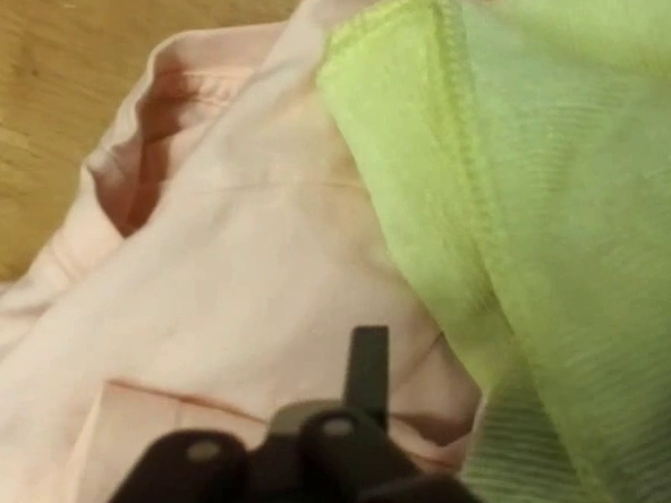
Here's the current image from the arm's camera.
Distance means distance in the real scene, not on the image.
[request] how far away is the spot at pixel <328, 423> from the spot at pixel <173, 421>
[reply] They're about 9.9 centimetres apart.
[request] the depth at the spot at pixel <515, 402>?
[reply] The spot at pixel <515, 402> sits about 15.2 centimetres away.
[request] Find the distance between the spot at pixel <173, 421> and the camera.
[reply] Maybe 21.1 centimetres.
